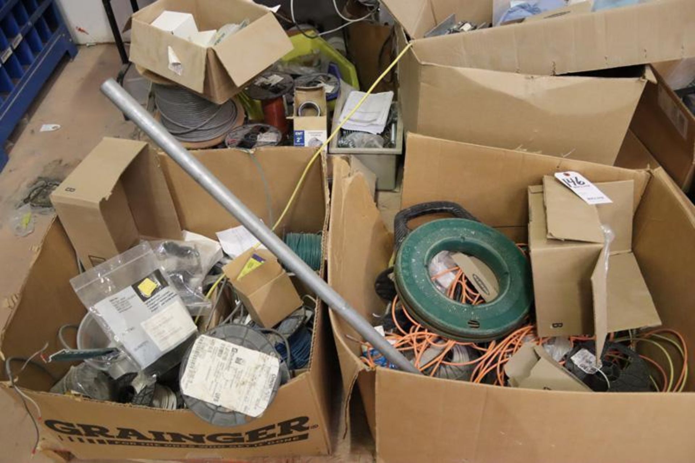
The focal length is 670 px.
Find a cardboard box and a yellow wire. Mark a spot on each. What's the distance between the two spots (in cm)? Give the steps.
Cardboard box: at (519, 99), depth ≈ 165.0 cm
Yellow wire: at (334, 133), depth ≈ 191.3 cm
Offset in the image plane ≈ 46.6 cm
Depth offset = 191.3 - 165.0 = 26.3 cm
Straight-line distance = √(offset in the image plane² + depth offset²) = √(46.6² + 26.3²) = 53.5 cm
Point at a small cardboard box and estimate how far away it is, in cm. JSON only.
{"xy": [582, 259], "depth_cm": 151.4}
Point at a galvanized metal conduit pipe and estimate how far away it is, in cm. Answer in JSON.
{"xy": [249, 220], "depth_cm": 120.0}
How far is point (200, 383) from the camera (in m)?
1.33
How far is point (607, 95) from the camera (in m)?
1.63
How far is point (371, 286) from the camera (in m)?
1.74
